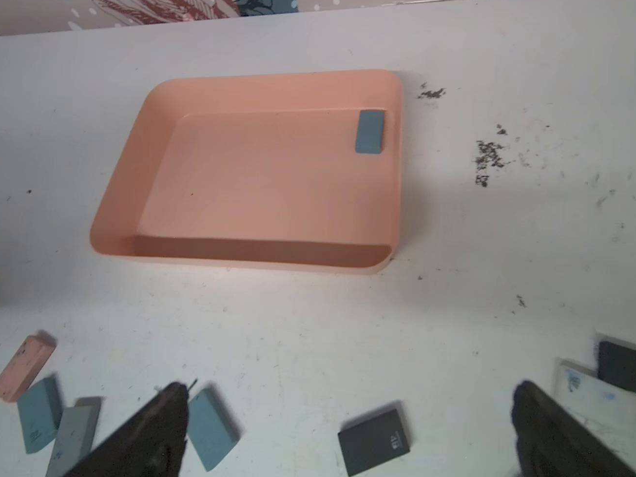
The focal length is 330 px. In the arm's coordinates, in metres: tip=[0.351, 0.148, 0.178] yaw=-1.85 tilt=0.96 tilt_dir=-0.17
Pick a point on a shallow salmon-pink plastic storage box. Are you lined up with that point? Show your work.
Shallow salmon-pink plastic storage box: at (241, 182)
Spot straight below the gripper: (388, 401)
Gap right in the image ≈ -0.138 m
Gap up in the image ≈ 0.181 m
Image right, in the arm's axes = (cos(yaw), sin(yaw)) = (cos(-1.85), sin(-1.85)) = (-0.276, -0.961)
Image up, in the arm's axes = (-sin(yaw), cos(yaw)) = (0.961, -0.276)
Move = gap right × image right + gap up × image up = -0.138 × (-0.276, -0.961) + 0.181 × (0.961, -0.276) = (0.212, 0.083) m
New position = tip + move = (0.351, 0.148) + (0.212, 0.083) = (0.563, 0.231) m
Distance to move = √(0.212² + 0.083²) = 0.228 m
Lined up (within 0.02 m)? 0.228 ≥ 0.02, so no
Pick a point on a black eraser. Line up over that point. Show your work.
Black eraser: at (374, 442)
Spot straight below the gripper: (388, 401)
Gap right in the image ≈ -0.010 m
Gap up in the image ≈ -0.024 m
Image right, in the arm's axes = (cos(yaw), sin(yaw)) = (cos(-1.85), sin(-1.85)) = (-0.276, -0.961)
Image up, in the arm's axes = (-sin(yaw), cos(yaw)) = (0.961, -0.276)
Move = gap right × image right + gap up × image up = -0.010 × (-0.276, -0.961) + (-0.024) × (0.961, -0.276) = (-0.020, 0.016) m
New position = tip + move = (0.351, 0.148) + (-0.020, 0.016) = (0.331, 0.164) m
Distance to move = √((-0.020)² + 0.016²) = 0.026 m
Already lined up (within 0.02 m)? 0.026 ≥ 0.02, so no
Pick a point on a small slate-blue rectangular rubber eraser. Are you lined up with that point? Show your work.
Small slate-blue rectangular rubber eraser: at (39, 401)
Spot straight below the gripper: (388, 401)
Gap right in the image ≈ -0.280 m
Gap up in the image ≈ -0.002 m
Image right, in the arm's axes = (cos(yaw), sin(yaw)) = (cos(-1.85), sin(-1.85)) = (-0.276, -0.961)
Image up, in the arm's axes = (-sin(yaw), cos(yaw)) = (0.961, -0.276)
Move = gap right × image right + gap up × image up = -0.280 × (-0.276, -0.961) + (-0.002) × (0.961, -0.276) = (0.075, 0.270) m
New position = tip + move = (0.351, 0.148) + (0.075, 0.270) = (0.426, 0.418) m
Distance to move = √(0.075² + 0.270²) = 0.280 m
Lined up (within 0.02 m)? 0.280 ≥ 0.02, so no
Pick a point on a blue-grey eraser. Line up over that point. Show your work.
Blue-grey eraser: at (371, 117)
Spot straight below the gripper: (388, 401)
Gap right in the image ≈ -0.004 m
Gap up in the image ≈ 0.237 m
Image right, in the arm's axes = (cos(yaw), sin(yaw)) = (cos(-1.85), sin(-1.85)) = (-0.276, -0.961)
Image up, in the arm's axes = (-sin(yaw), cos(yaw)) = (0.961, -0.276)
Move = gap right × image right + gap up × image up = -0.004 × (-0.276, -0.961) + 0.237 × (0.961, -0.276) = (0.229, -0.062) m
New position = tip + move = (0.351, 0.148) + (0.229, -0.062) = (0.580, 0.086) m
Distance to move = √(0.229² + (-0.062)²) = 0.237 m
Already lined up (within 0.02 m)? 0.237 ≥ 0.02, so no
